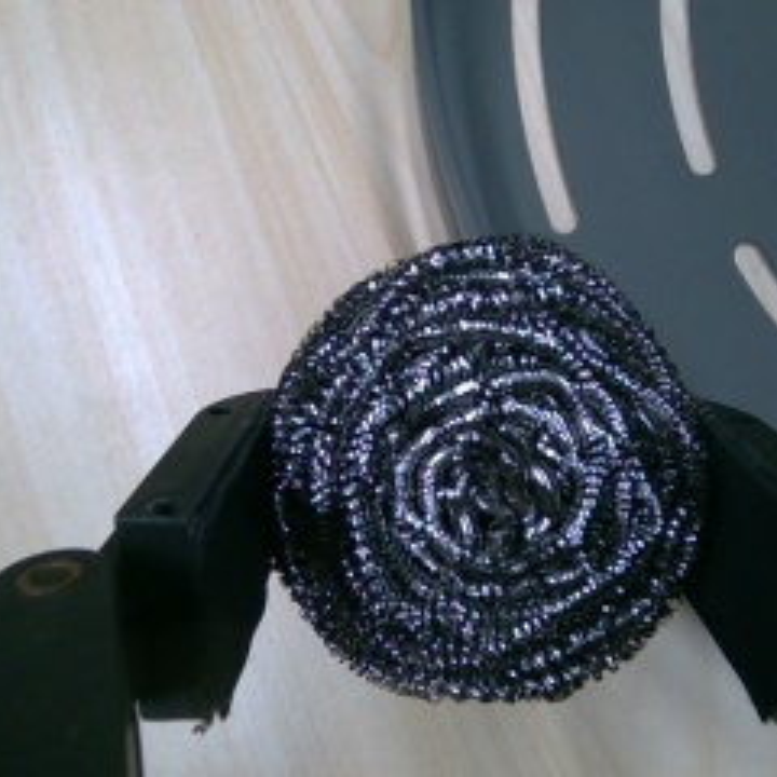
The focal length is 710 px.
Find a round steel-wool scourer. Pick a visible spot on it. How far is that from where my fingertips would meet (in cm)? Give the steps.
Where the fingertips would meet: pixel (455, 429), depth: about 11.2 cm
Round steel-wool scourer: pixel (490, 445), depth: about 7.2 cm
Ahead = object depth - fingertip depth = 7.2 - 11.2 = -4.0 cm
Right of the fingertips: about 0.0 cm
Down from the fingertips: about -0.1 cm
Distance = sqrt(ahead^2 + right^2 + down^2) = sqrt((-4.0)^2 + 0.0^2 + (-0.1)^2) = 4.0 cm
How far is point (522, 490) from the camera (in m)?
0.072
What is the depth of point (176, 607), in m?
0.064
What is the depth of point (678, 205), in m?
0.187
